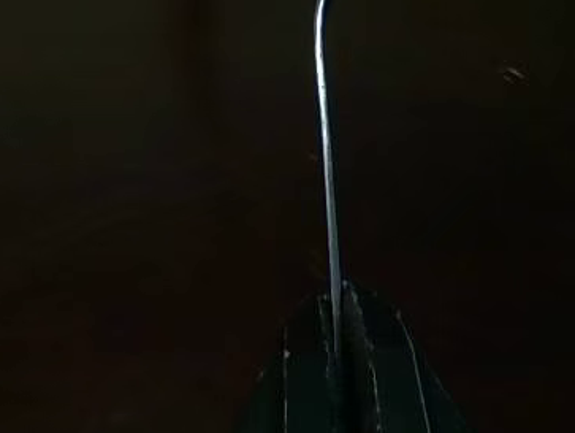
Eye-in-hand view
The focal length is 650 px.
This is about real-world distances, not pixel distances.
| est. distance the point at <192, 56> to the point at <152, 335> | 21.5cm. |
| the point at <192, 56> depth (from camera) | 38.3cm. |
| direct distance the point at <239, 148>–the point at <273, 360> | 22.6cm. |
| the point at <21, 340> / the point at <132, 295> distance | 3.9cm. |
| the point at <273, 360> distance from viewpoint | 9.1cm. |
